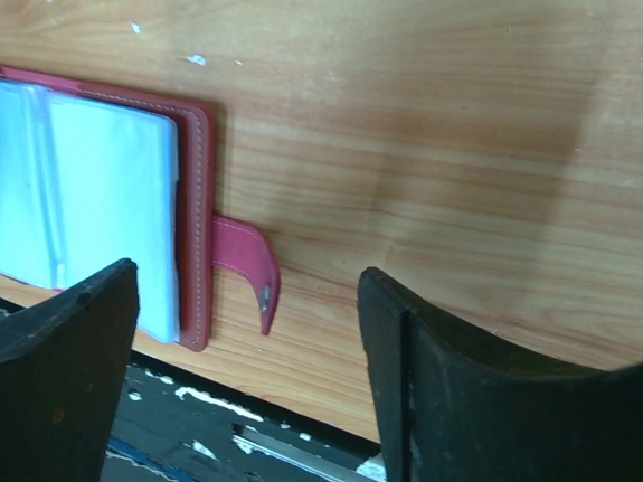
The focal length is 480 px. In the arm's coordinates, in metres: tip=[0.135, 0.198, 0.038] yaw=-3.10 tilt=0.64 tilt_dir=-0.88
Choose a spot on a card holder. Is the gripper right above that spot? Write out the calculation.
Card holder: pixel (219, 241)
Spot straight below the gripper: (280, 238)
Offset right in the picture ≈ -0.024 m
Offset up in the picture ≈ -0.005 m
Picture right, in the arm's axes = (cos(yaw), sin(yaw)) = (cos(-3.10), sin(-3.10)) = (-0.999, -0.042)
Picture up, in the arm's axes = (-sin(yaw), cos(yaw)) = (0.042, -0.999)
Move = offset right · picture right + offset up · picture up = -0.024 · (-0.999, -0.042) + (-0.005) · (0.042, -0.999) = (0.024, 0.006) m
Goal = tip + move = (0.135, 0.198) + (0.024, 0.006) = (0.159, 0.204) m
Length of the move = √(0.024² + 0.006²) = 0.025 m
Lined up (within 0.02 m)? 0.025 ≥ 0.02, so no
